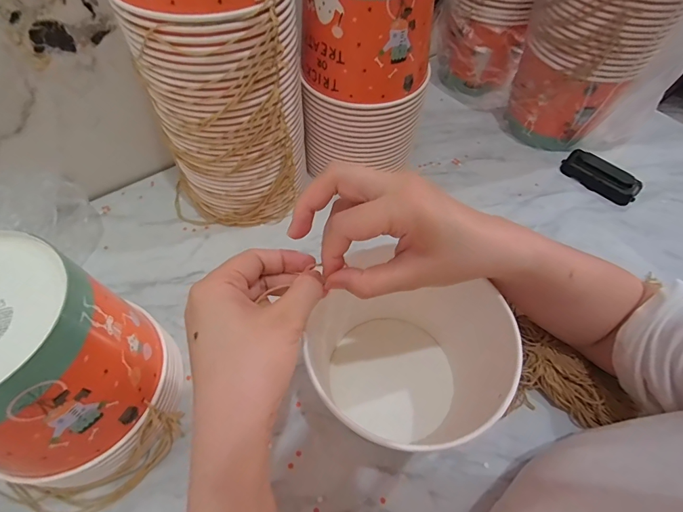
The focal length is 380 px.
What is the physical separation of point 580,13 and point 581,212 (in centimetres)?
25.0

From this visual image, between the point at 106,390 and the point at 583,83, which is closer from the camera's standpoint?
the point at 106,390

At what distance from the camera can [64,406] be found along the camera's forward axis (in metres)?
0.256

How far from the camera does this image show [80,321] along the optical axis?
256 millimetres

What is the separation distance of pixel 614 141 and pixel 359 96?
1.501 ft

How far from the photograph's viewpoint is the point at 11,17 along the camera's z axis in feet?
1.180

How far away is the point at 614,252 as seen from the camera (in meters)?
0.516

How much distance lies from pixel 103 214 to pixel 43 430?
333 millimetres

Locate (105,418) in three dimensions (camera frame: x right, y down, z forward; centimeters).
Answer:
(-18.1, 12.5, 29.3)

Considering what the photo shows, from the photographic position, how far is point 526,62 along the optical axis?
550mm

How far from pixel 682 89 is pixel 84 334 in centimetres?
143.5

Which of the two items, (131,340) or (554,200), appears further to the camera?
(554,200)

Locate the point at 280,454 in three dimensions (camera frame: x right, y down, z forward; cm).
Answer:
(-5.8, 18.9, 36.3)

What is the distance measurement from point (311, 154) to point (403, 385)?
1.066 ft

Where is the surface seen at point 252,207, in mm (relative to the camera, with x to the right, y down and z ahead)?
(-114, -62, 488)

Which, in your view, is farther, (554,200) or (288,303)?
(554,200)

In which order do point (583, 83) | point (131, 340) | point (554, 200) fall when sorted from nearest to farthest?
point (131, 340)
point (583, 83)
point (554, 200)

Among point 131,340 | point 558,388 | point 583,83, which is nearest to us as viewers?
point 131,340

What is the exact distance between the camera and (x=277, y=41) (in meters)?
0.348

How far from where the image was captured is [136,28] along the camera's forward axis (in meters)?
0.323

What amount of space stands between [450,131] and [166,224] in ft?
1.521

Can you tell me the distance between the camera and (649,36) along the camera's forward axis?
1.493ft

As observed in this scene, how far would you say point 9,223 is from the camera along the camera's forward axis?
400 mm
